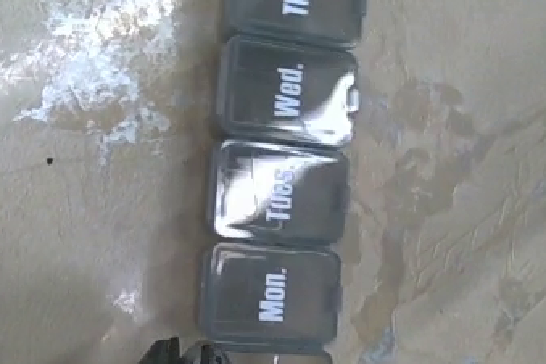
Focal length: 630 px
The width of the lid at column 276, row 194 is 1.1 in.
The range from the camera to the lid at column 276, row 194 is 7.1 in.
